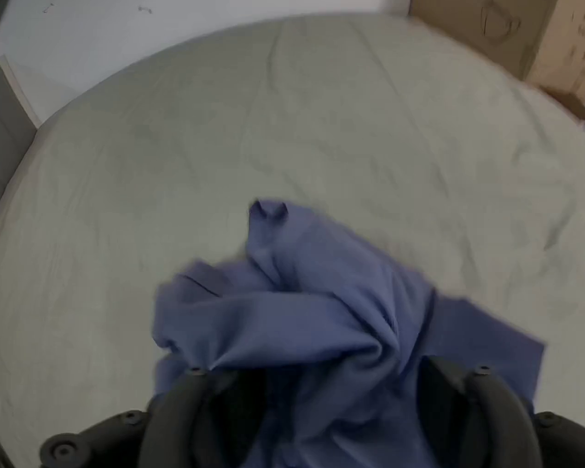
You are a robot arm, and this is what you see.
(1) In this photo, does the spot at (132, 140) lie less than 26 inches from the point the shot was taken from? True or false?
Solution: True
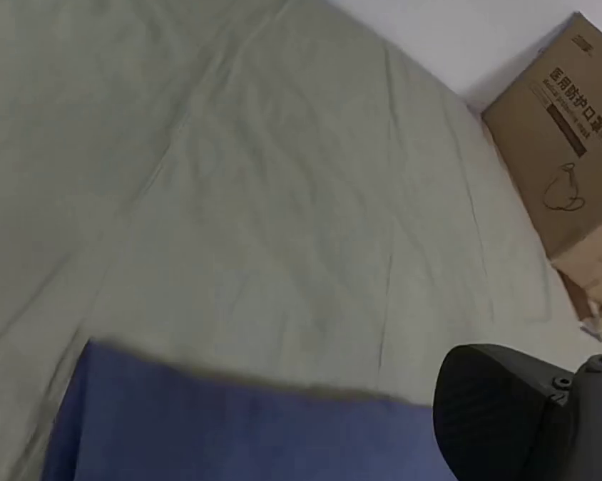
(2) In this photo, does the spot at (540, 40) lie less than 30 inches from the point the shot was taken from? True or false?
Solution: False
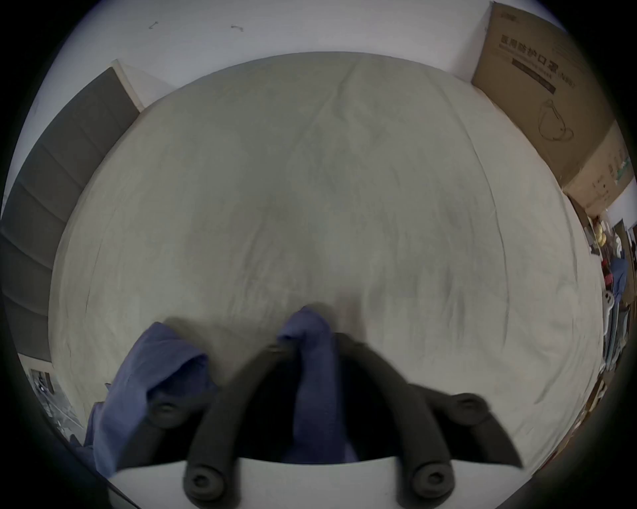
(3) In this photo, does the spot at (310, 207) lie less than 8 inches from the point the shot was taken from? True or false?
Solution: True
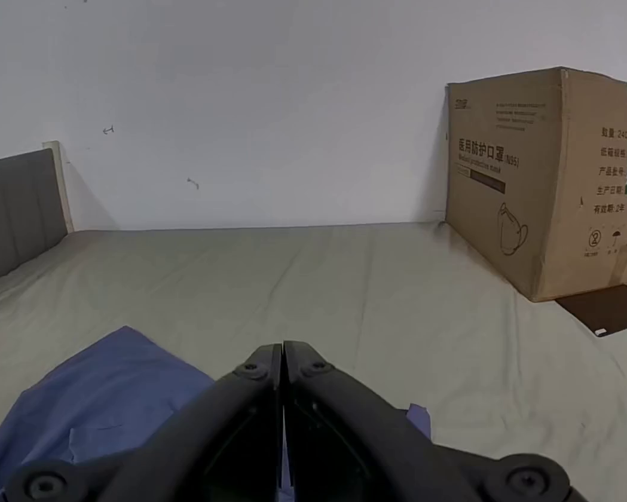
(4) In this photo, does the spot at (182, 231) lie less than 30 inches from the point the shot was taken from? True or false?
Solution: False
